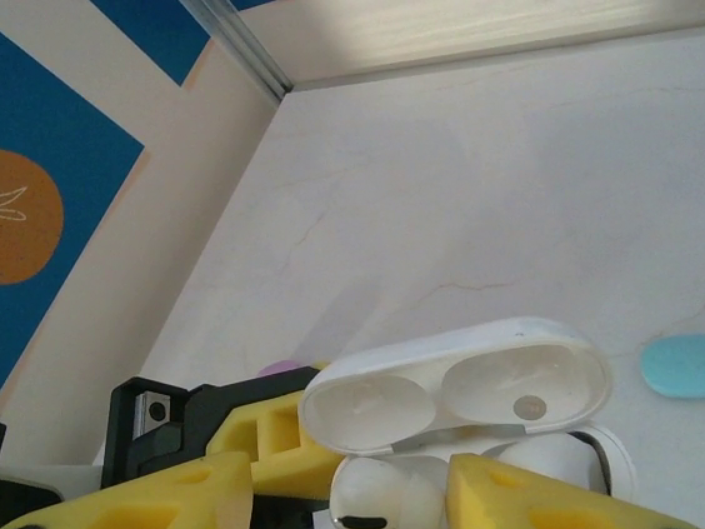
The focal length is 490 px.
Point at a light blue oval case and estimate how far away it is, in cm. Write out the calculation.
Location: (693, 365)
Opposite edges: (692, 334), (692, 398)
Size in the image = 398 - 334 = 64 px
Real size ~ 4.4 cm
Depth = focal length * real size / size in the image = 490 * 4.4 / 64 = 33.7 cm
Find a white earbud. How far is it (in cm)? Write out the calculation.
Location: (385, 505)
Opposite edges: (330, 503), (444, 503)
Size in the image = 444 - 330 = 114 px
Real size ~ 2.4 cm
Depth = focal length * real size / size in the image = 490 * 2.4 / 114 = 10.3 cm
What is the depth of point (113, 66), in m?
0.65
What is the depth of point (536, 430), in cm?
9.0
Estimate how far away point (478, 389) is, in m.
0.09
